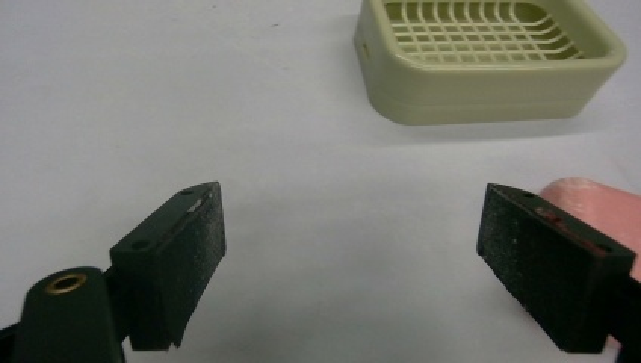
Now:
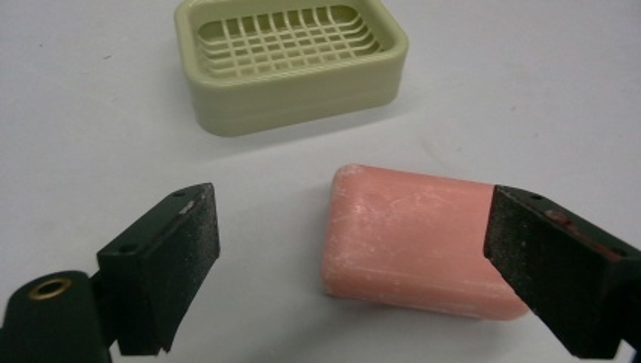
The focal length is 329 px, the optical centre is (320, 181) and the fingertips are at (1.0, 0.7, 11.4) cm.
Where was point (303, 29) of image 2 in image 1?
[484, 23]
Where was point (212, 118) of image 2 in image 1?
[396, 101]
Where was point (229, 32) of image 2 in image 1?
[406, 16]
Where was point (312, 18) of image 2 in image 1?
[492, 14]
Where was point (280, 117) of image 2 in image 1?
[464, 112]
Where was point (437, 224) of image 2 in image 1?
out of view
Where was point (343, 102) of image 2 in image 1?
[532, 107]
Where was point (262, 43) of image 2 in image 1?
[443, 31]
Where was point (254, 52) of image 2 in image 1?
[436, 40]
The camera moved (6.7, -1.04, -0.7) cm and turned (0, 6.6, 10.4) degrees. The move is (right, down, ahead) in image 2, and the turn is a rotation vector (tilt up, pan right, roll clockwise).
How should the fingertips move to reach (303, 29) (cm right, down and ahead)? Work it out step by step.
Match in image 1: (484, 23)
Lens distortion: small
Corrected for the turn = (484, 23) rotated by (0, -6.6, -10.4) degrees = (410, 7)
Parallax in x = 410 - 303 = 107 px
Pixels from centre = 410 - 320 = 90 px
Depth = (focal length · move right - pixels from centre · move ahead) / parallax = (329 · 6.7 - 90 · (-0.7)) / 107 = (2204.3 - (-63)) / 107 = 2267.3 / 107 = 21.2 cm
Right of the camera = (x - centre x) · depth / focal length = (303 - 320) · 21.2 / 329 = -1.1 cm
Down from the camera = (y - centre y) · depth / focal length = (29 - 181) · 21.2 / 329 = -9.8 cm
From the fingertips = (right, down, depth) - fingertips = (-1.1, -9.8, 21.2) - (1.0, 0.7, 11.4) = (-2.1, -10.5, 9.8) cm
Between the fingers? no
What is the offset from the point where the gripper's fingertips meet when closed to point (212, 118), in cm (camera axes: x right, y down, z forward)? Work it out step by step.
Match in image 1: (396, 101)
Lens distortion: small
Corrected for the turn = (396, 101) rotated by (0, -6.6, -10.4) degrees = (342, 94)
Parallax in x = 342 - 212 = 130 px
Pixels from centre = 342 - 320 = 22 px
Depth = (focal length · move right - pixels from centre · move ahead) / parallax = (329 · 6.7 - 22 · (-0.7)) / 130 = (2204.3 - (-15.4)) / 130 = 2219.7 / 130 = 17.1 cm
Right of the camera = (x - centre x) · depth / focal length = (212 - 320) · 17.1 / 329 = -5.6 cm
Down from the camera = (y - centre y) · depth / focal length = (118 - 181) · 17.1 / 329 = -3.3 cm
From the fingertips = (right, down, depth) - fingertips = (-5.6, -3.3, 17.1) - (1.0, 0.7, 11.4) = (-6.6, -4.0, 5.7) cm
Between the fingers? no
